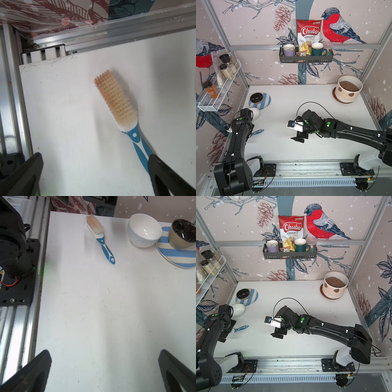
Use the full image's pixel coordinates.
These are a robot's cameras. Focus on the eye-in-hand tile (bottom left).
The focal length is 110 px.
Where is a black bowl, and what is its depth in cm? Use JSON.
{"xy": [184, 233], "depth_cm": 43.4}
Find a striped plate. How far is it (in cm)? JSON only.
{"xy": [179, 258], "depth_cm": 42.6}
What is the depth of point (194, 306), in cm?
35.9
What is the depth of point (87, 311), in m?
0.294
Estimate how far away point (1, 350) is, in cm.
23.2
